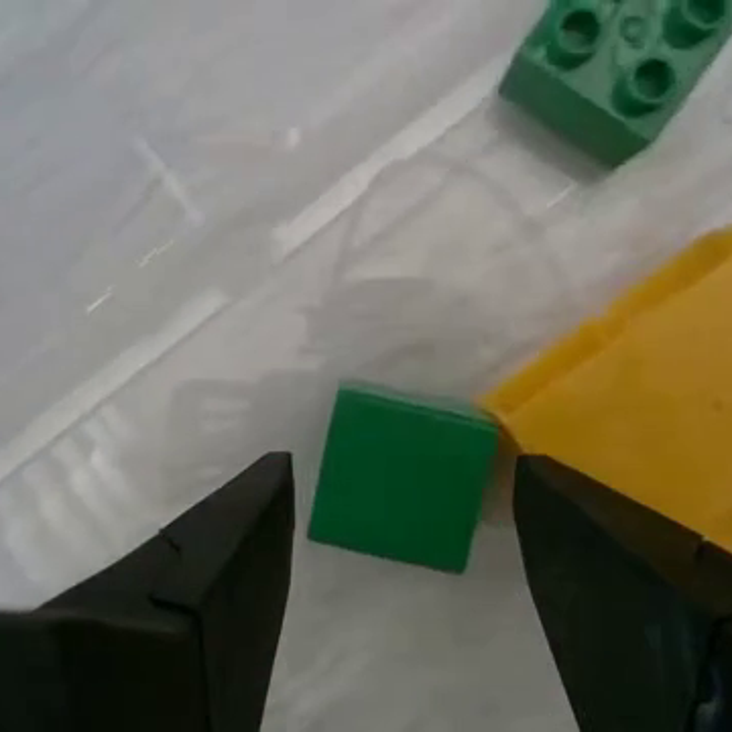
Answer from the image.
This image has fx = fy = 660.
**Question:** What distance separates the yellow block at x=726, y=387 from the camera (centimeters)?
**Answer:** Its depth is about 11 cm.

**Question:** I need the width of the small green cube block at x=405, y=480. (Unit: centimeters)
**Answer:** Approximately 3 cm.

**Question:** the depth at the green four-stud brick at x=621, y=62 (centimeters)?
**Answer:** 12 cm.

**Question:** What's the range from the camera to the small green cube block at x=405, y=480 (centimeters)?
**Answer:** Looks like 12 cm.

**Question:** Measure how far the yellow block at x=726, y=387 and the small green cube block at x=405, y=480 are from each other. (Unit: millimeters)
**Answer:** Straight line: 57 mm.

